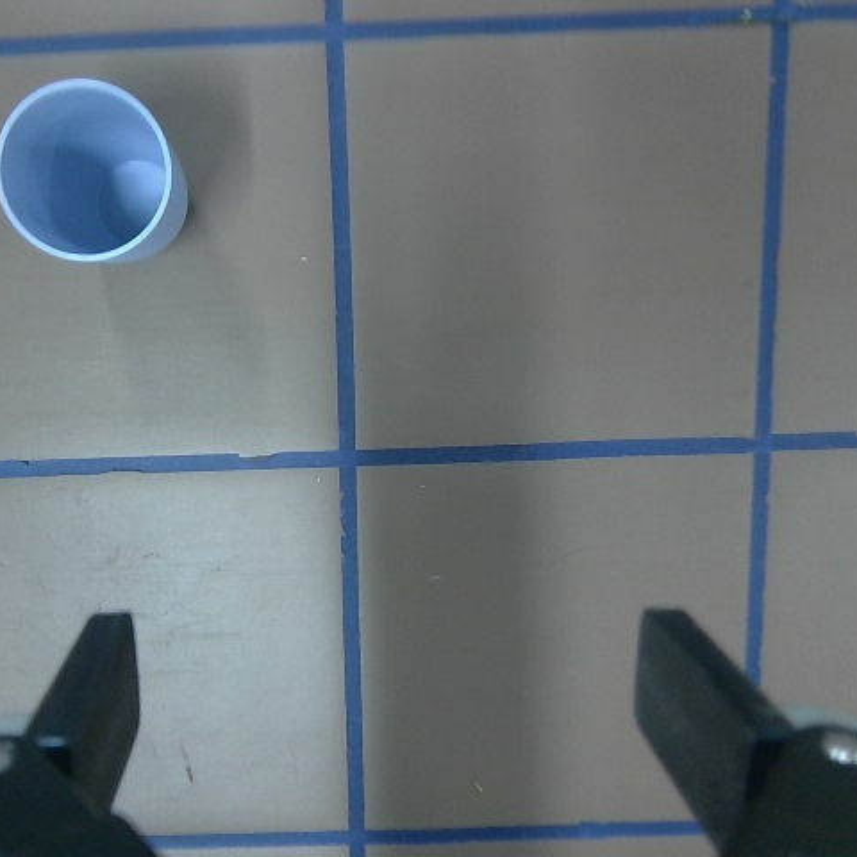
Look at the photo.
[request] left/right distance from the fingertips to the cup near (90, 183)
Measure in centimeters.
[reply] It comes to 15.2 cm left.
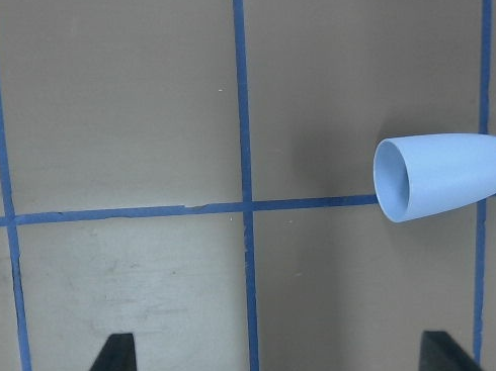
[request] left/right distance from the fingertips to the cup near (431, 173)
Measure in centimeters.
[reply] It comes to 14.8 cm right.
